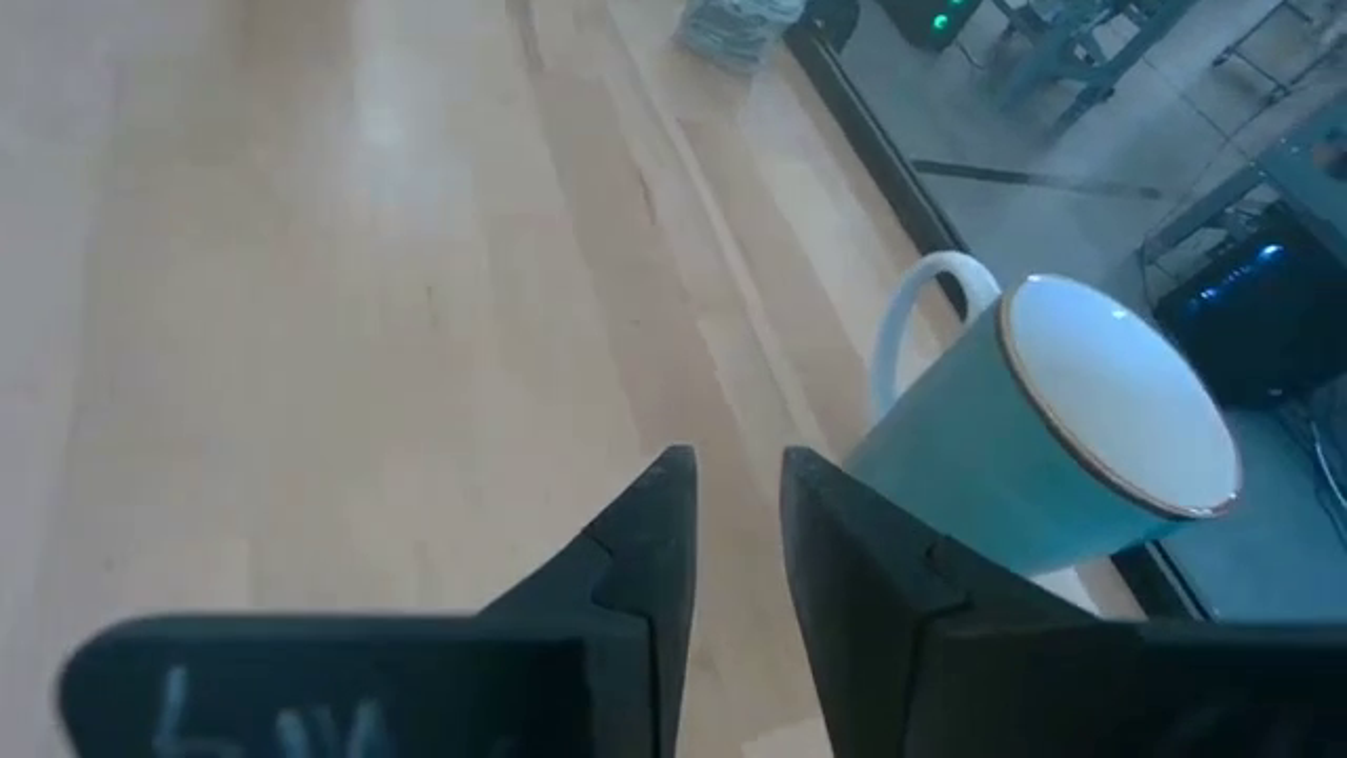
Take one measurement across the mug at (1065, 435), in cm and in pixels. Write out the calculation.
Actual span ~ 14.1 cm
Edges: (878, 335), (1216, 517)
Apparent span = sqrt((1216 - 878)**2 + (517 - 335)**2) = 384 px
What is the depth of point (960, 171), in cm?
243.1
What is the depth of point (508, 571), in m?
0.235
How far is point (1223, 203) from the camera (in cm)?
236.6
